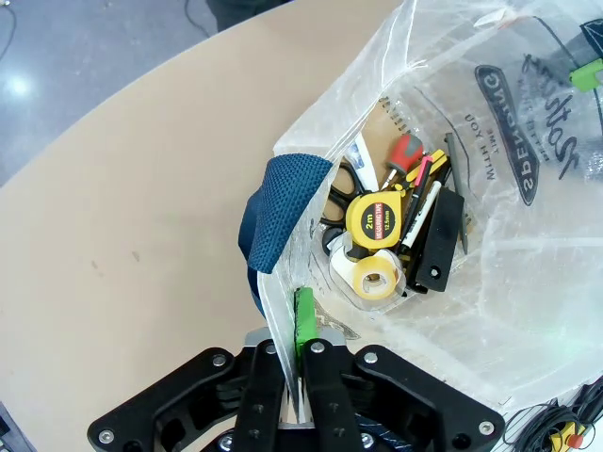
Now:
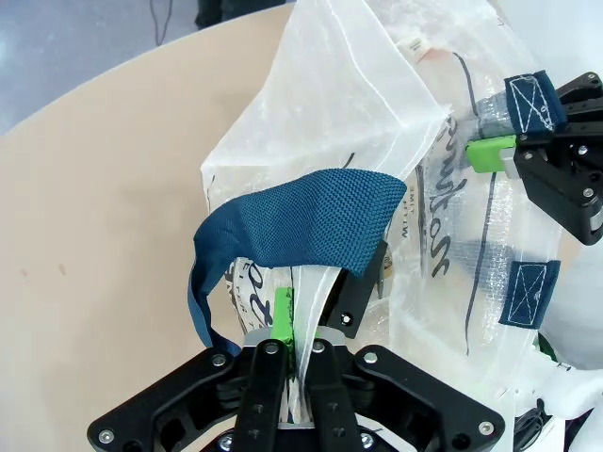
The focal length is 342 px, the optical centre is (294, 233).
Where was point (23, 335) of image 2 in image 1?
[95, 326]
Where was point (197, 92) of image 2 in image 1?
[260, 70]
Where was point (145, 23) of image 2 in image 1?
[178, 33]
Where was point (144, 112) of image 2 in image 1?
[211, 92]
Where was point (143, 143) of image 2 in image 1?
[214, 121]
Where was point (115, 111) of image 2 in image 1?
[181, 94]
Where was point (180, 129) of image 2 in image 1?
[249, 105]
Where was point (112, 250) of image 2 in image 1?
[190, 228]
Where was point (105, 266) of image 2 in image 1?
[184, 244]
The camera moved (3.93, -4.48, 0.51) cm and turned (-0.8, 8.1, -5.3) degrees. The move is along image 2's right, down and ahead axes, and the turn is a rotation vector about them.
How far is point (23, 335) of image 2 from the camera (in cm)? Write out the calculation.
Match in image 1: (95, 326)
Lens distortion: too large to triangulate
Depth by eye ≈ 32.2 cm
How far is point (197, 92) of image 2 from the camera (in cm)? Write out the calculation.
Match in image 1: (260, 70)
Lens distortion: too large to triangulate
Depth by eye ≈ 37.7 cm
